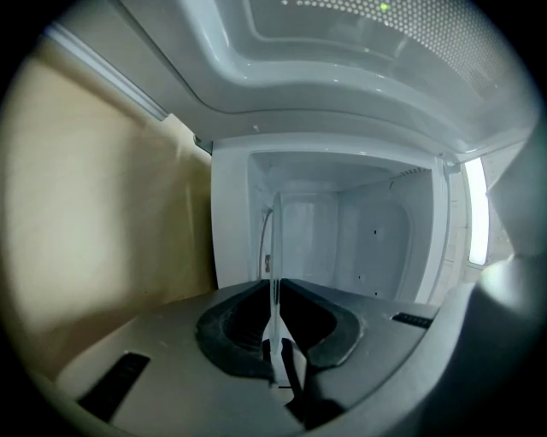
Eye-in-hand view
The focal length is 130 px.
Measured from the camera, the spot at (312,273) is 0.326 m away.
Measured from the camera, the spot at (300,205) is 0.319 m away.
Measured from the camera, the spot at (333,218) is 0.307 m away.
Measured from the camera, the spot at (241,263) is 0.116 m away.
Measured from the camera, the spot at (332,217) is 0.307 m away.
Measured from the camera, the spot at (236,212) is 0.114 m away.
